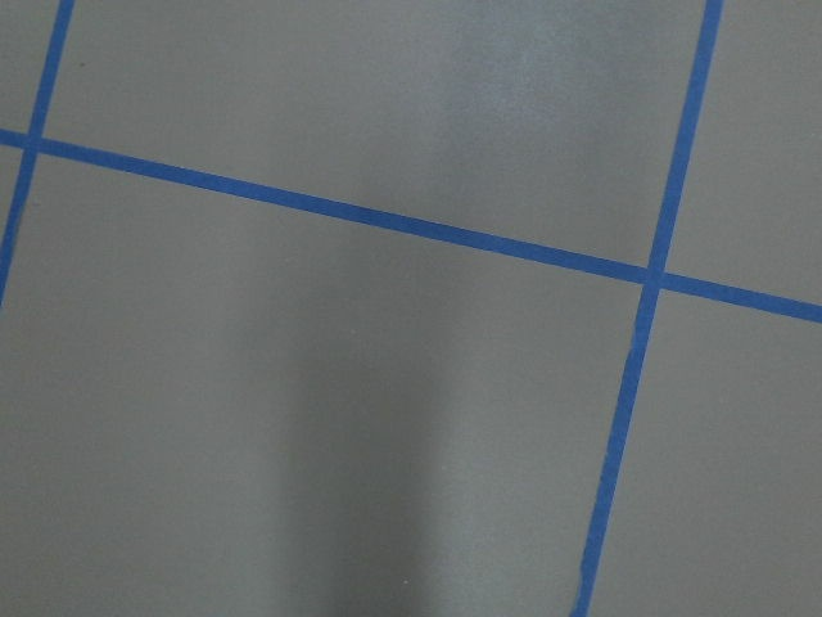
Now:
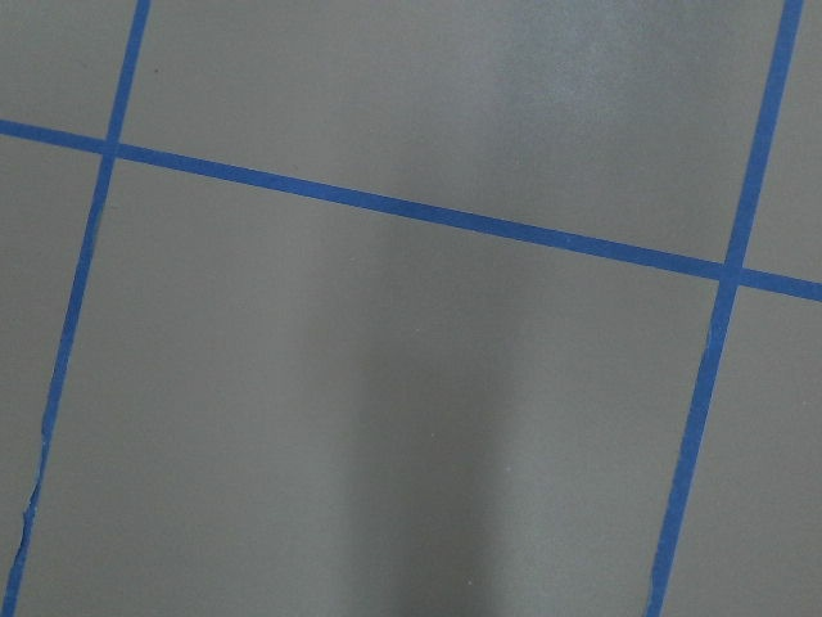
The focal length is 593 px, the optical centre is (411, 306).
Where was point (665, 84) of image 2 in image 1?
[592, 94]
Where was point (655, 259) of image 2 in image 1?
[583, 262]
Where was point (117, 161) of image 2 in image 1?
[40, 156]
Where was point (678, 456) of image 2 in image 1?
[605, 453]
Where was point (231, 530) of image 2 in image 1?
[161, 538]
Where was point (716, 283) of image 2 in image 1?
[639, 286]
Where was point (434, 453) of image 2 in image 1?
[370, 454]
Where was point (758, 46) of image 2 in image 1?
[678, 61]
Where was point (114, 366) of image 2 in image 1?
[36, 371]
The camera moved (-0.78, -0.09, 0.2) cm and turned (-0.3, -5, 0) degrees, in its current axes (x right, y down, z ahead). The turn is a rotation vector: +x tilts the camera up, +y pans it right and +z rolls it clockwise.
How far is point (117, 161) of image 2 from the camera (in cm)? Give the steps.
Same point in image 1: (40, 156)
Lens distortion: small
Without the rotation = (40, 156) rotated by (0.3, 5, 0) degrees = (108, 160)
Disparity in x = 108 - 117 = -9 px, too small to triangulate
Depth ≈ 40.2 cm
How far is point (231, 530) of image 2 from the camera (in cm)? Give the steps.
Same point in image 1: (161, 538)
Lens distortion: small
Without the rotation = (161, 538) rotated by (0.3, 5, 0) degrees = (220, 527)
Disparity in x = 220 - 231 = -11 px
Pixels from centre = 220 - 411 = -191 px
Depth = (focal length * move right - pixels from centre * move ahead) / disparity = (593 * (-0.78) - (-191) * 0.2) / (-11) = (-462.54 - (-38.2)) / (-11) = -424.34 / (-11) = 38.6 cm
